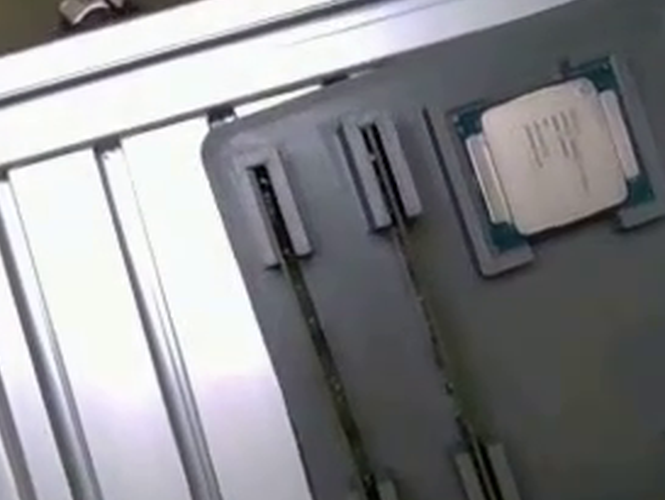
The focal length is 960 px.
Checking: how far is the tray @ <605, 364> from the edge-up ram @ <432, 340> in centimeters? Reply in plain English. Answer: That's roughly 5.8 centimeters.
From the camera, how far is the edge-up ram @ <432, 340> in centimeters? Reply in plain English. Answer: Its depth is about 31.3 centimeters.
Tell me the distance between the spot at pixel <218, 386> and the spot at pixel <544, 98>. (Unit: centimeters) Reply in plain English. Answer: About 13.9 centimeters.
